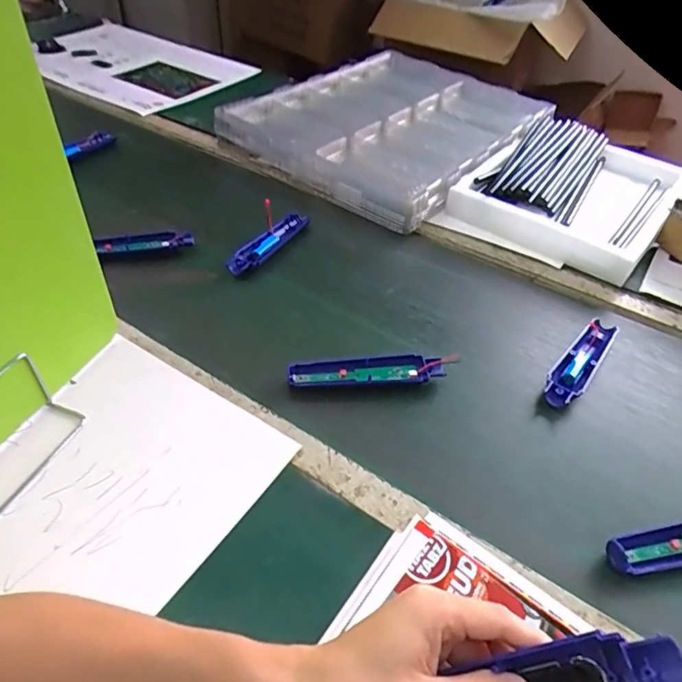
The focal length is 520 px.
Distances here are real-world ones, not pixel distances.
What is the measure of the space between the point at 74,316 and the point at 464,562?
0.446 meters

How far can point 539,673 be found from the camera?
0.885 ft

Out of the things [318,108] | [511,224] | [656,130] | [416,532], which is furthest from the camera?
[656,130]

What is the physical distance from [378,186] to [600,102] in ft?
5.447

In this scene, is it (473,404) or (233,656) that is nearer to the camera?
(233,656)

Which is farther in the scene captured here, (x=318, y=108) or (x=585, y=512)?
(x=318, y=108)

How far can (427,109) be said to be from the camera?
3.496 ft

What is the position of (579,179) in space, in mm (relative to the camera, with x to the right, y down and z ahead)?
(407, -276, 888)

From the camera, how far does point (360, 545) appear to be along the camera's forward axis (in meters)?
0.431

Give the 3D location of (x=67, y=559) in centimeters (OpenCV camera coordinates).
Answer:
(-21.9, 17.5, 41.6)

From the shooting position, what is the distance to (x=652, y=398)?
0.585 meters

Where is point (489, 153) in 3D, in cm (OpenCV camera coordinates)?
(25.8, -32.6, 90.3)

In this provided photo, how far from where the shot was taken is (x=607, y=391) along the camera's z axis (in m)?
0.587

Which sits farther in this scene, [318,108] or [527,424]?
[318,108]

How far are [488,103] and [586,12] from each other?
44.14 inches

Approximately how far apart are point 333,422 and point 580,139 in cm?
76.4

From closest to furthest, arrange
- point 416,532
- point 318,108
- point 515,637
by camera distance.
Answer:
point 515,637
point 416,532
point 318,108

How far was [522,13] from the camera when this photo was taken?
1.874 m

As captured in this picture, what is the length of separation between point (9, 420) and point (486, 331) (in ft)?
1.812

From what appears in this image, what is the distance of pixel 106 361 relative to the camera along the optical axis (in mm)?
559

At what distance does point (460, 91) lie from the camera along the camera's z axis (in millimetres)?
1159

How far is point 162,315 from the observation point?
2.135 feet

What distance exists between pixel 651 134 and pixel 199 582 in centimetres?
238.5
